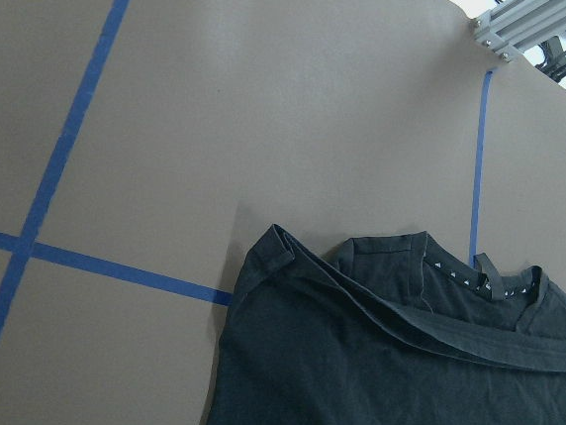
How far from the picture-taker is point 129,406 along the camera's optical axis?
1.008 feet

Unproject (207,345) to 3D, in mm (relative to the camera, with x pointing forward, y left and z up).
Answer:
(340, 56, -98)

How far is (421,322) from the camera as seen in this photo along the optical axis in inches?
16.17

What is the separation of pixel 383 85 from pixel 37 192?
0.332m

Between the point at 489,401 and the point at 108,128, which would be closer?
the point at 108,128

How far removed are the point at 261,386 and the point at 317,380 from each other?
0.049 meters

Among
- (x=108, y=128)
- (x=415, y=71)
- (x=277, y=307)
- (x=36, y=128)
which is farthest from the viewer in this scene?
(x=415, y=71)

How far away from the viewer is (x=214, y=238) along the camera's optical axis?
0.357 metres

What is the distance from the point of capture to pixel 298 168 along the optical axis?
0.404 meters

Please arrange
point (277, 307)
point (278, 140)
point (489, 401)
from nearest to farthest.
point (277, 307)
point (278, 140)
point (489, 401)

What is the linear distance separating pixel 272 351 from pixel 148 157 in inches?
6.89

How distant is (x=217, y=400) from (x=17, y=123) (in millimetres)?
234

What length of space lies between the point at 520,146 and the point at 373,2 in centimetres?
25.3

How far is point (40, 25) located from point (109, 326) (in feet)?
0.703

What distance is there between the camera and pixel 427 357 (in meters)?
0.429

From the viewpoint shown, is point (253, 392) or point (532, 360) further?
point (532, 360)

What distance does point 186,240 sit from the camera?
347 millimetres

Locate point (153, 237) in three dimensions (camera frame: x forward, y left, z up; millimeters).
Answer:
(335, 93, -18)

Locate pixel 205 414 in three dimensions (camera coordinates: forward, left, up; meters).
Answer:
(0.330, 0.056, -0.145)

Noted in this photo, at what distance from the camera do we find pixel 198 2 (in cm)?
38.8

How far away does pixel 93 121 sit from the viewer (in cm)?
33.1

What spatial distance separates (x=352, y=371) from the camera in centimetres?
39.0

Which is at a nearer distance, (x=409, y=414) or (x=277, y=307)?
(x=277, y=307)
